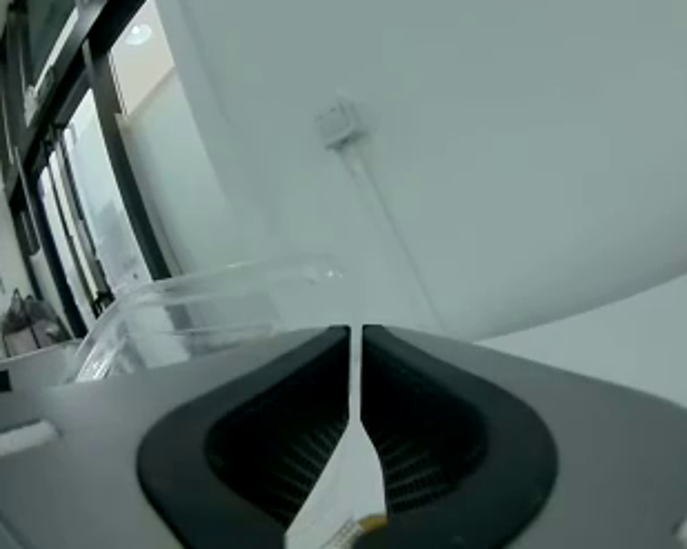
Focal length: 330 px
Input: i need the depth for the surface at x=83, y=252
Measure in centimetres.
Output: 201.1
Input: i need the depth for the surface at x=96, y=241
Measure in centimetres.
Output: 192.7
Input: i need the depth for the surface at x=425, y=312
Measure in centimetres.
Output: 72.6
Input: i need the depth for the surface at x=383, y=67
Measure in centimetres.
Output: 56.5
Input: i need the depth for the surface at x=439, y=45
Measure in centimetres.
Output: 50.4
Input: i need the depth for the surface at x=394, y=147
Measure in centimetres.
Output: 62.2
